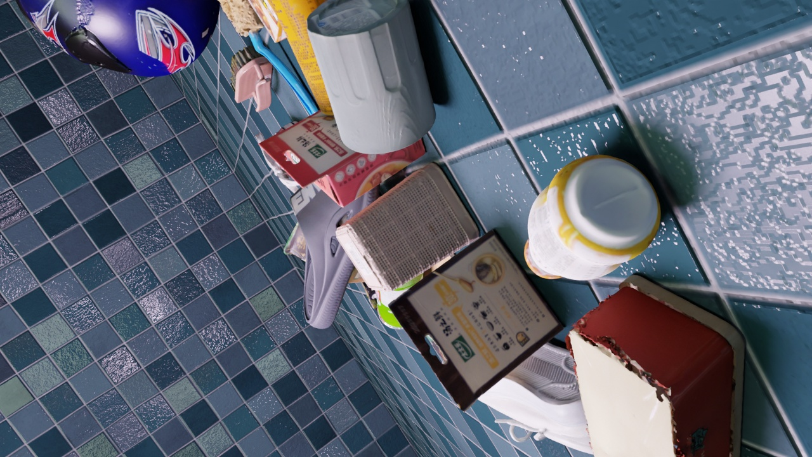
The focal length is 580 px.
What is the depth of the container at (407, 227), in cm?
59.5
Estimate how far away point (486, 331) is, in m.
0.51
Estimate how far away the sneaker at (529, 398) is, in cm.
58.8
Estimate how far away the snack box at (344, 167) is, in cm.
58.5
